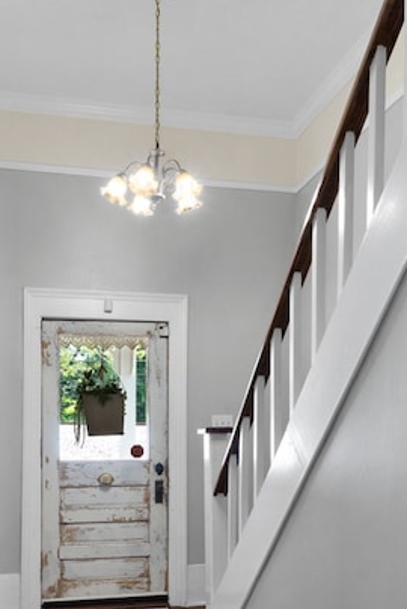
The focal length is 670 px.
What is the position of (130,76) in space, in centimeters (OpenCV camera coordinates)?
(-49, -142, 467)

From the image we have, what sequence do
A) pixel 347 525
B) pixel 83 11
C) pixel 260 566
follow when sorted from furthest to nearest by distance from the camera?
pixel 83 11 → pixel 260 566 → pixel 347 525

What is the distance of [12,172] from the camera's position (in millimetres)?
4790

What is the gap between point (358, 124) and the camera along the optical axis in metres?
2.63

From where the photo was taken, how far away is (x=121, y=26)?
4132mm

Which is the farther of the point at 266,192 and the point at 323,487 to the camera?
the point at 266,192

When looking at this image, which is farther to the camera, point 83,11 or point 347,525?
point 83,11

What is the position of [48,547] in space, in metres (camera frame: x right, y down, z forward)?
(-1.09, 1.71, 4.40)

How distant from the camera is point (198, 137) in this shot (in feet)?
17.2

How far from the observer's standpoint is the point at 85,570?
175 inches

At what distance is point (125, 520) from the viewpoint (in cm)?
460

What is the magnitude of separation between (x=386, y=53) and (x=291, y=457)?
1442mm

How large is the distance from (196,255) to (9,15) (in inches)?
75.5

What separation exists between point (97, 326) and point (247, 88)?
188 cm

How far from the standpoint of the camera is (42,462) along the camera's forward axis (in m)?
4.49

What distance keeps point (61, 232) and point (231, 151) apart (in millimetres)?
1423

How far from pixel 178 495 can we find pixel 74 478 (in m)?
0.76

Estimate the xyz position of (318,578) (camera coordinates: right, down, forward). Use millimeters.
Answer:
(438, 1034, 2401)

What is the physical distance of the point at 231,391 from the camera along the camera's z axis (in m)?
4.97

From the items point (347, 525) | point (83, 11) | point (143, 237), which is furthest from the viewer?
point (143, 237)

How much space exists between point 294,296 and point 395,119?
1626 millimetres

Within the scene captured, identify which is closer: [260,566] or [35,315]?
[260,566]

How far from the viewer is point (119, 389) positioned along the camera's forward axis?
476 centimetres
